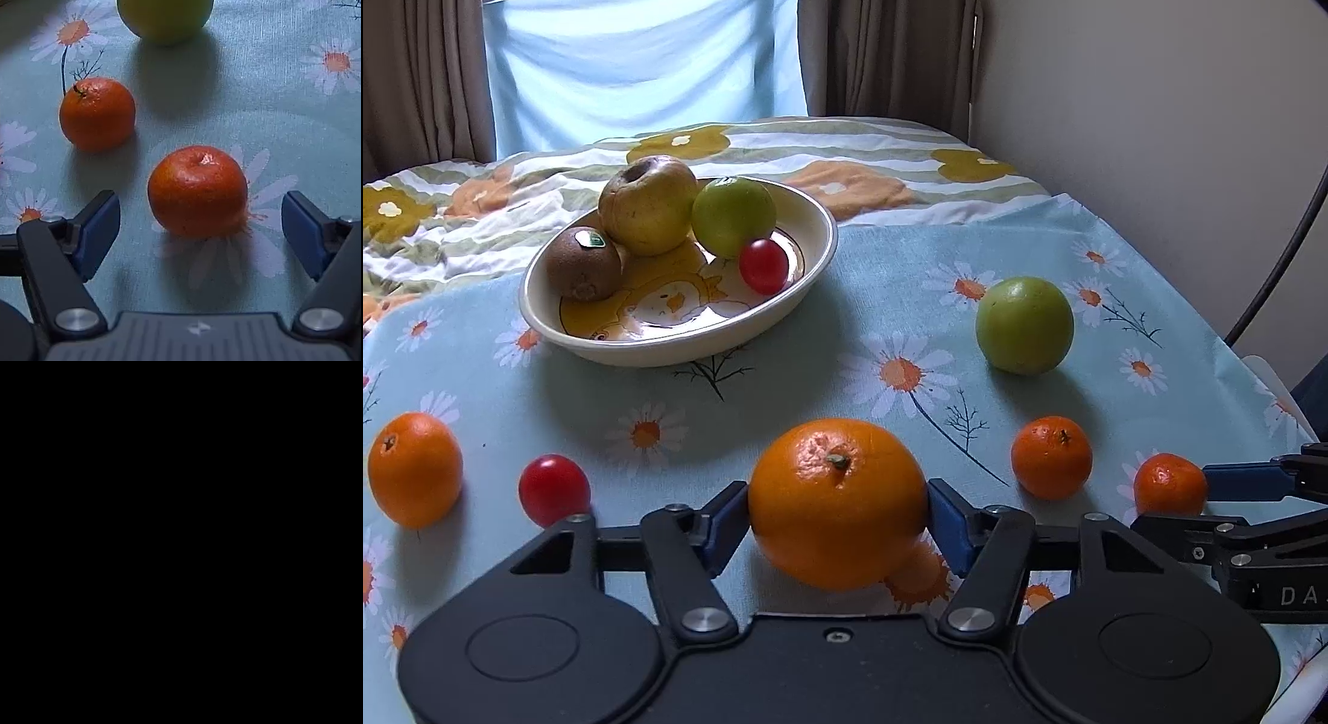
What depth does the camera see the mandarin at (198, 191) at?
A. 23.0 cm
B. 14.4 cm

B

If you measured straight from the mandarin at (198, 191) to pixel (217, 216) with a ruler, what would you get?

1.1 cm

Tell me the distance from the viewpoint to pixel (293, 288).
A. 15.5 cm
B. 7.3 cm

A

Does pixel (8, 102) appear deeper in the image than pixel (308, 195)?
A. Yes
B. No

A

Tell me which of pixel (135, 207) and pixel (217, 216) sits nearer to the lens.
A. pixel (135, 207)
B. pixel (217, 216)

B

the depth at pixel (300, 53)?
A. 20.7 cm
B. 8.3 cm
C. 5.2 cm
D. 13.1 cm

A

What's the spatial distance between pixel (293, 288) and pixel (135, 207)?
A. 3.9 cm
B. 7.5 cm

B

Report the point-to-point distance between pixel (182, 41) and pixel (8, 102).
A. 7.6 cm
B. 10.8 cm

B

